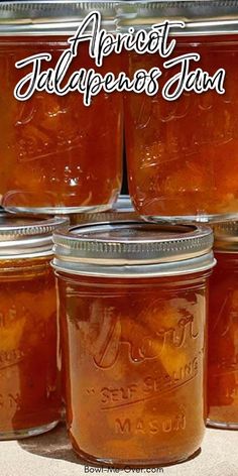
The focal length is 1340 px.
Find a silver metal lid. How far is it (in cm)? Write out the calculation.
Location: (134, 249)
Edge pixels: (53, 249), (211, 247)
Apparent size = sqrt((211 - 53)**2 + (249 - 247)**2) = 158 px
Actual size ~ 6.9 cm
Distance from the camera = focal length * actual size / apparent size = 1340 * 6.9 / 158 = 58.5 cm
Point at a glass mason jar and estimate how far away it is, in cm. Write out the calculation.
Location: (134, 339)
Edge pixels: (132, 222), (136, 464)
Apparent size = sqrt((136 - 132)**2 + (464 - 222)**2) = 242 px
Actual size ~ 10.7 cm
Distance from the camera = focal length * actual size / apparent size = 1340 * 10.7 / 242 = 59.2 cm
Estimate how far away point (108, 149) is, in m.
0.657
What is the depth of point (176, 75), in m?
0.618
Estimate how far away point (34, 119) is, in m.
0.641
